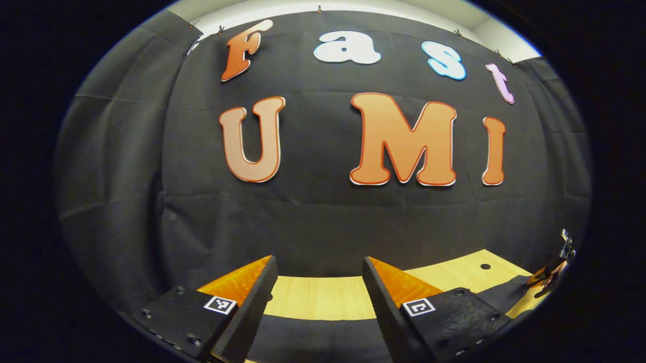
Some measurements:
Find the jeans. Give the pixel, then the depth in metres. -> not in the image
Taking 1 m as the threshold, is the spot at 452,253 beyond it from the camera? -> no
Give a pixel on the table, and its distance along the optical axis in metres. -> 322,297, 0.465 m
